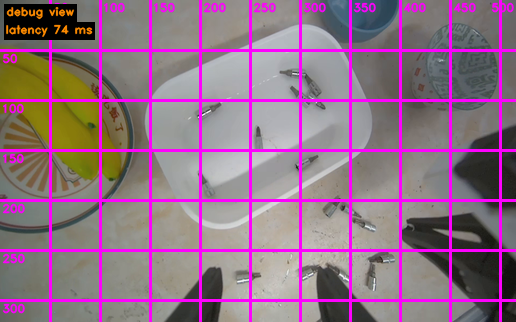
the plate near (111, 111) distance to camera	23.0 cm
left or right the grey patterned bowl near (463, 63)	Right
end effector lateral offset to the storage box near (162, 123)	Left 11.7 cm
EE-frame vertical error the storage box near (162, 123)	Up 3.6 cm
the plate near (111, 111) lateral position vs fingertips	Left 19.3 cm
